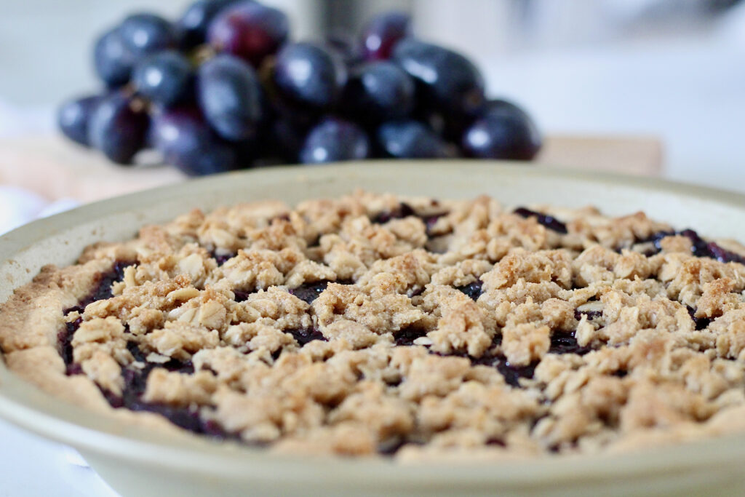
the dark purple grape at <192, 143> z-depth:
0.334 m
object length the dark purple grape at <192, 143>:
0.027 m
